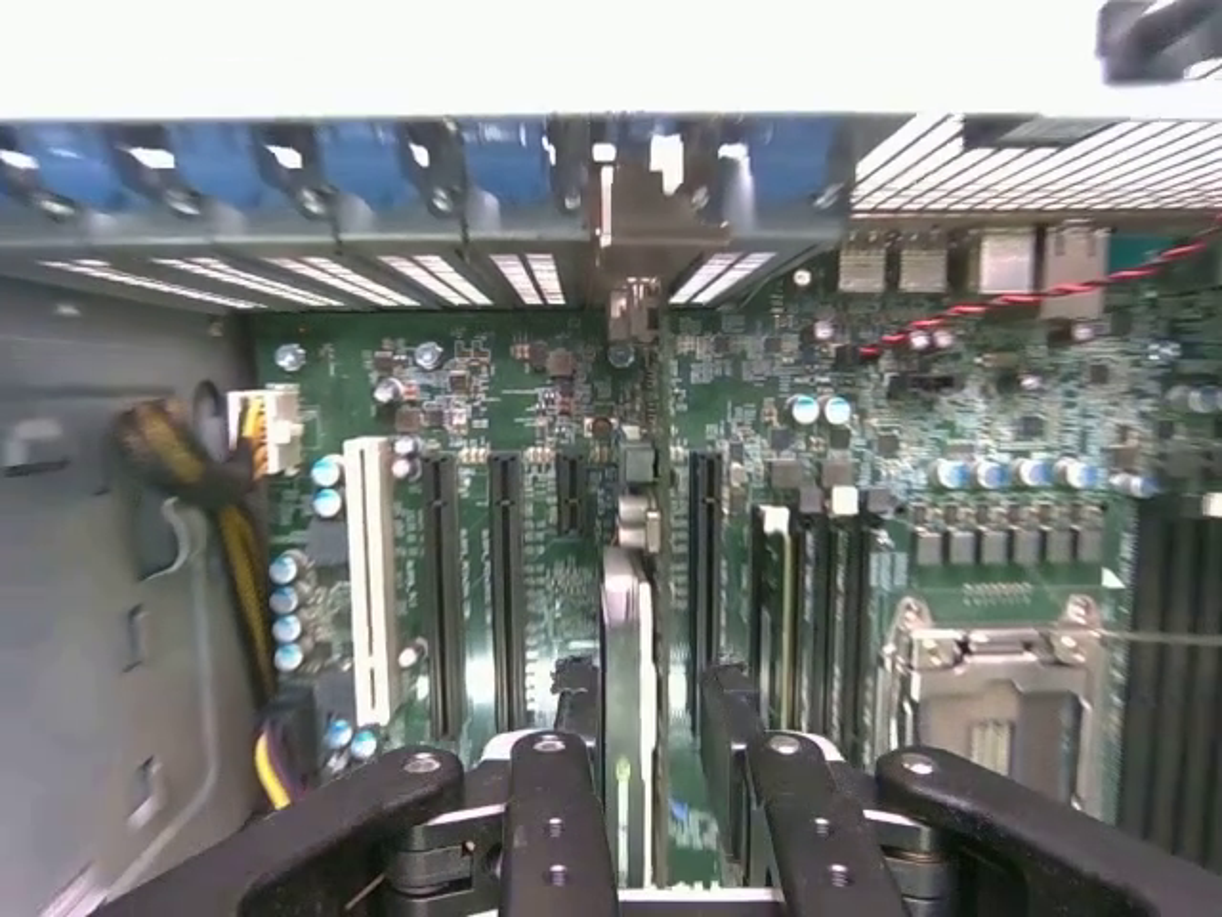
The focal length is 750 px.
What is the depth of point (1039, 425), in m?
0.23
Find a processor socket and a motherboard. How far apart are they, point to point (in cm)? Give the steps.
Processor socket: pixel (1007, 698), depth: about 24.1 cm
Motherboard: pixel (881, 507), depth: about 21.8 cm
Gap in the image plane: about 8.0 cm
Depth gap = 24.1 - 21.8 = 2.3 cm
Distance = sqrt(gap in the image plane^2 + depth gap^2) = sqrt(8.0^2 + 2.3^2) = 8.3 cm
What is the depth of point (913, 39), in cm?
7.9
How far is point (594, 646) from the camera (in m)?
0.24
